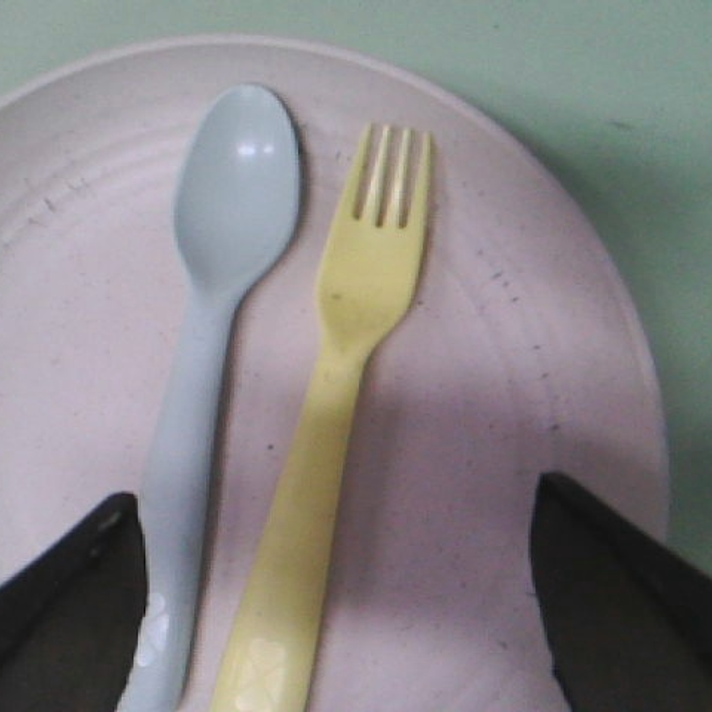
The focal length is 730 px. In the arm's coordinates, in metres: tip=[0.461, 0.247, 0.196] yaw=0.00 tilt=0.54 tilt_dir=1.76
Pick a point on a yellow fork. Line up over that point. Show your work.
Yellow fork: at (367, 282)
Spot straight below the gripper: (378, 512)
Offset right in the picture ≈ -0.001 m
Offset up in the picture ≈ 0.058 m
Picture right, in the arm's axes = (cos(yaw), sin(yaw)) = (cos(0.00), sin(0.00)) = (1.000, 0.000)
Picture up, in the arm's axes = (-sin(yaw), cos(yaw)) = (0.000, 1.000)
Move = offset right × picture right + offset up × picture up = -0.001 × (1.000, 0.000) + 0.058 × (0.000, 1.000) = (-0.001, 0.058) m
Goal = tip + move = (0.461, 0.247) + (-0.001, 0.058) = (0.460, 0.305) m
Distance to move = √((-0.001)² + 0.058²) = 0.058 m
Lined up already (within 0.02 m)? 0.058 ≥ 0.02, so no
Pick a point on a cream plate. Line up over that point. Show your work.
Cream plate: at (24, 288)
Spot straight below the gripper: (378, 512)
Offset right in the picture ≈ -0.092 m
Offset up in the picture ≈ 0.060 m
Picture right, in the arm's axes = (cos(yaw), sin(yaw)) = (cos(0.00), sin(0.00)) = (1.000, 0.000)
Picture up, in the arm's axes = (-sin(yaw), cos(yaw)) = (0.000, 1.000)
Move = offset right × picture right + offset up × picture up = -0.092 × (1.000, 0.000) + 0.060 × (0.000, 1.000) = (-0.092, 0.060) m
Goal = tip + move = (0.461, 0.247) + (-0.092, 0.060) = (0.369, 0.307) m
Distance to move = √((-0.092)² + 0.060²) = 0.110 m
Lined up already (within 0.02 m)? 0.110 ≥ 0.02, so no
